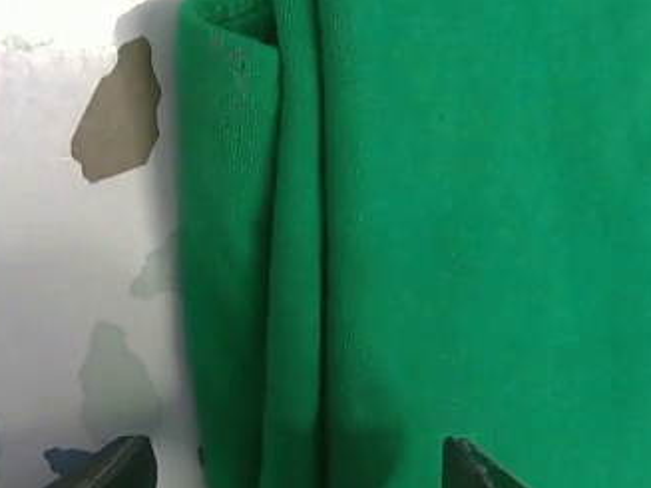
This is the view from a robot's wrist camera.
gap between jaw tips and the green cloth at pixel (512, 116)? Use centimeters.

8.6

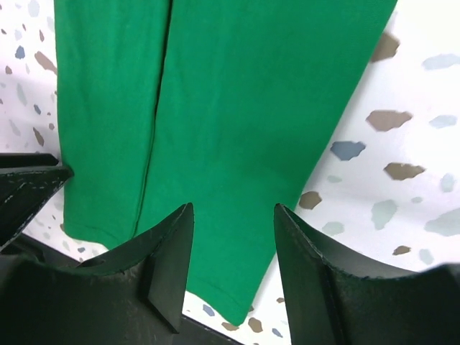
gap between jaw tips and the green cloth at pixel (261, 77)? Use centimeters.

7.8

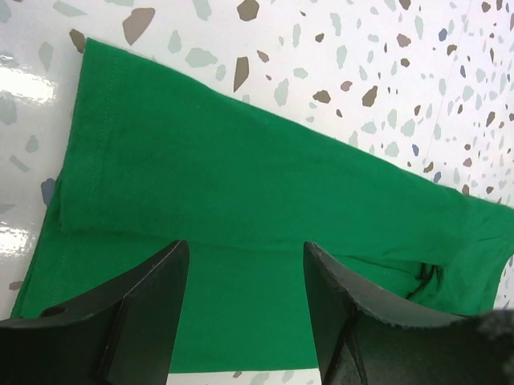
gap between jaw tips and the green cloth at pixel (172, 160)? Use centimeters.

9.5

